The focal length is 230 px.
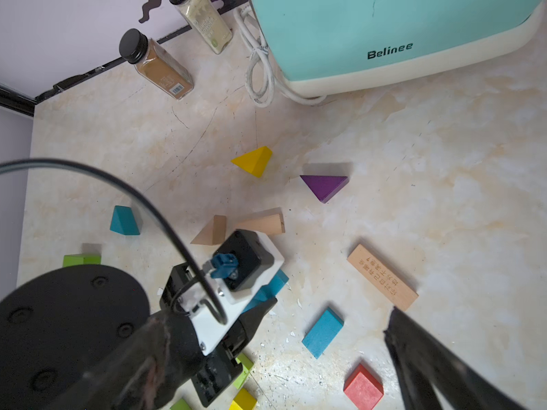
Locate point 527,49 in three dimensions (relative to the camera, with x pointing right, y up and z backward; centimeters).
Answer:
(27.9, 15.9, -24.2)

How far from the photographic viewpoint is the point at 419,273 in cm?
25.6

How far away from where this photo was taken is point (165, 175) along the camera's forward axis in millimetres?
414

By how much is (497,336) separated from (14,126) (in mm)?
1050

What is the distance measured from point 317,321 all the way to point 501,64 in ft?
1.134

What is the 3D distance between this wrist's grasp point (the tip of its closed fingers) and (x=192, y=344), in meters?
0.122

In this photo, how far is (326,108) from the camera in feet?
1.044

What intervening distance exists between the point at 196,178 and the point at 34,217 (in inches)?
18.37

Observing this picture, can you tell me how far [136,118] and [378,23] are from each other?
0.449 metres

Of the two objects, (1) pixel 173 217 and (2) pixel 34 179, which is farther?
(2) pixel 34 179

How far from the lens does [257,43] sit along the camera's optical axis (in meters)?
0.269

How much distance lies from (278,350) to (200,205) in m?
0.230

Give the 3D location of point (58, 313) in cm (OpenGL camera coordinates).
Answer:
(-9.6, -4.5, -10.6)

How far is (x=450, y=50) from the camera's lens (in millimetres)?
236

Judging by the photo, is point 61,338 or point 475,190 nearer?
point 61,338

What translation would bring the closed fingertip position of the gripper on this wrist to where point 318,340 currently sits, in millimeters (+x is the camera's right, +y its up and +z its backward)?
(51, -102, -180)

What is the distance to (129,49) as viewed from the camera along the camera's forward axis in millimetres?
325

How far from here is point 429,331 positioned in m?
0.248

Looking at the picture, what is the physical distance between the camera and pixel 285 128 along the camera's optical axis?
0.339m

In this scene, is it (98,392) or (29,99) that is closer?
(98,392)

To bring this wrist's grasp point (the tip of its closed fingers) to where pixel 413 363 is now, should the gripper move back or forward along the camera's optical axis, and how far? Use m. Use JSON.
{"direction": "back", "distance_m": 0.017}

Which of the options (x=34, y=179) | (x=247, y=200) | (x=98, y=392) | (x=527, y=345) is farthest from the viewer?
(x=34, y=179)

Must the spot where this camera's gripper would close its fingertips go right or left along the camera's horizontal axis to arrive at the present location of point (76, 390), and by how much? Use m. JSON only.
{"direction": "left", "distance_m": 0.056}

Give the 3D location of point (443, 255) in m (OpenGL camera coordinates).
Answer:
(0.187, -0.051, -0.250)

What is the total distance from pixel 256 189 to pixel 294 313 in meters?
0.167

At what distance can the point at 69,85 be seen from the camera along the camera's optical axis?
1.958ft

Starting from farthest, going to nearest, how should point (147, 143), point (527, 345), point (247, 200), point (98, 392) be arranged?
1. point (147, 143)
2. point (247, 200)
3. point (527, 345)
4. point (98, 392)
